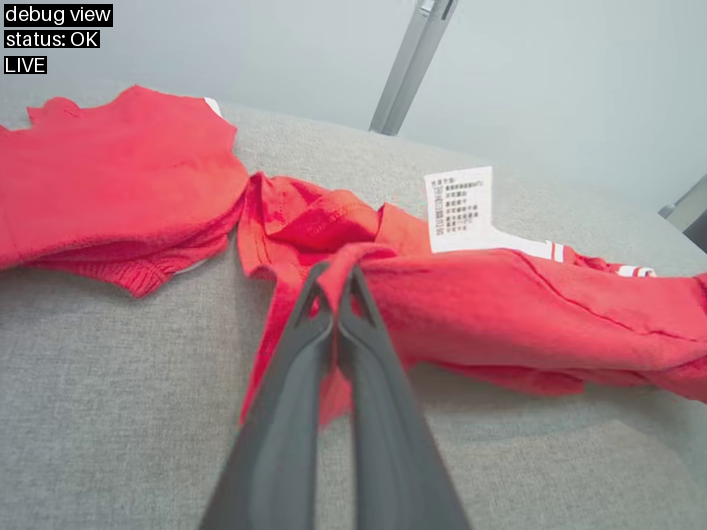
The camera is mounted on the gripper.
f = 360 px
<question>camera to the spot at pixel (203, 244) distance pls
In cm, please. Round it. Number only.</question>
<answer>20</answer>
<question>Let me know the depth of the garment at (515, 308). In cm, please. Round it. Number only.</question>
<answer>15</answer>
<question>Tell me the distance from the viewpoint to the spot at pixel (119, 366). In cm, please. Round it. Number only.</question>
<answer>16</answer>
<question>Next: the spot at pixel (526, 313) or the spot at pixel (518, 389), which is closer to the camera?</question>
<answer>spot at pixel (526, 313)</answer>
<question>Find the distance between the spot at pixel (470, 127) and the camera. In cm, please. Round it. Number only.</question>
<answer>82</answer>
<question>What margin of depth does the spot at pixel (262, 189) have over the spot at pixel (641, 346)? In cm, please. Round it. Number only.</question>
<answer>5</answer>
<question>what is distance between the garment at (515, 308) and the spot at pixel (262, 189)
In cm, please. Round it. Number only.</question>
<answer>17</answer>
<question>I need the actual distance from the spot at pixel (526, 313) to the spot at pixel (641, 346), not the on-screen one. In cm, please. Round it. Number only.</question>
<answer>8</answer>
